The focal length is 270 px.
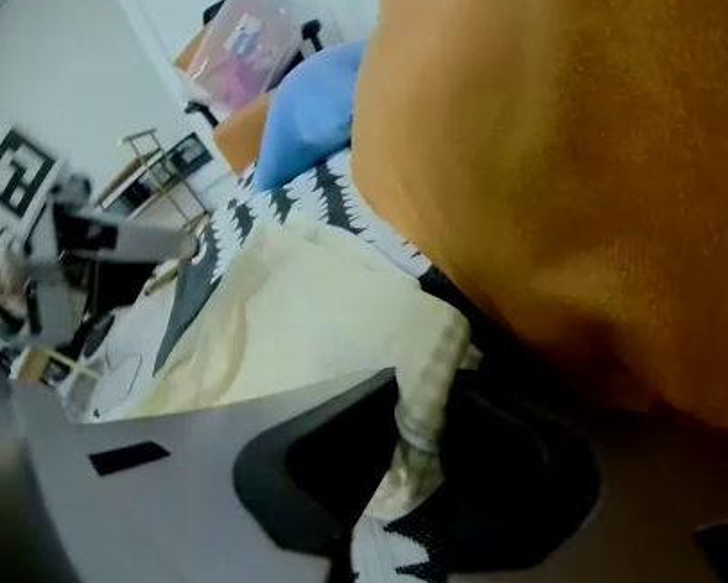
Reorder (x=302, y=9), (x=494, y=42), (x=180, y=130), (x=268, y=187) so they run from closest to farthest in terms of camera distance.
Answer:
(x=494, y=42), (x=268, y=187), (x=302, y=9), (x=180, y=130)

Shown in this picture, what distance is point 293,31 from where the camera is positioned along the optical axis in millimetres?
771

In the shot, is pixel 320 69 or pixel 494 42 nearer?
pixel 494 42

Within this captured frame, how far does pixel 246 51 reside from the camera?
769 millimetres

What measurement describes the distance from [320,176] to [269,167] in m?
0.153

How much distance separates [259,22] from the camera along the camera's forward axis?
706 mm

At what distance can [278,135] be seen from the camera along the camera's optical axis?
383mm

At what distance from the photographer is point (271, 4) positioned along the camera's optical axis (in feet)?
2.246

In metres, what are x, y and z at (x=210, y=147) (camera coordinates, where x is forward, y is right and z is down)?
(1.435, -0.964, -0.812)

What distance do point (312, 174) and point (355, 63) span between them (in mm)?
186

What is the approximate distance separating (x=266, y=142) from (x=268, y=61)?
77.8cm

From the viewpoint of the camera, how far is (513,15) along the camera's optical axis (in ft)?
0.124

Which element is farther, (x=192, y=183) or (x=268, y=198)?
(x=192, y=183)

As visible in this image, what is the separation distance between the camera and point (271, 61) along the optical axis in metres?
0.816

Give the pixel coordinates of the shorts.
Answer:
(429, 379)

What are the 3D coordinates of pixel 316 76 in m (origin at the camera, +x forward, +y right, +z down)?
(0.318, -0.082, -0.302)

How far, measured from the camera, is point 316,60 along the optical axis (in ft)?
1.066

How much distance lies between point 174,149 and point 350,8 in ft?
4.320
